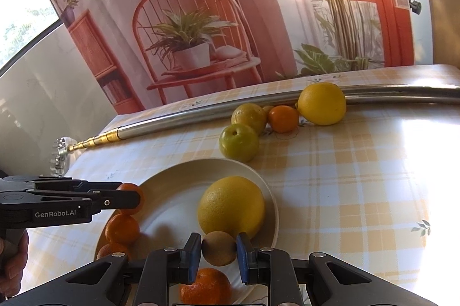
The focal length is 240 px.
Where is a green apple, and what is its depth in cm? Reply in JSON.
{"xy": [239, 144], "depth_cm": 26.5}
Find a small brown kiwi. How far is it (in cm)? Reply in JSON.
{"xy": [218, 245], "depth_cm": 12.8}
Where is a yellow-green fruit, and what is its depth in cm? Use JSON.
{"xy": [321, 102], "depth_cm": 25.3}
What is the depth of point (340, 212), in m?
0.20
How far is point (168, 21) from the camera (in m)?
0.65
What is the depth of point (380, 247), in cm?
15.6
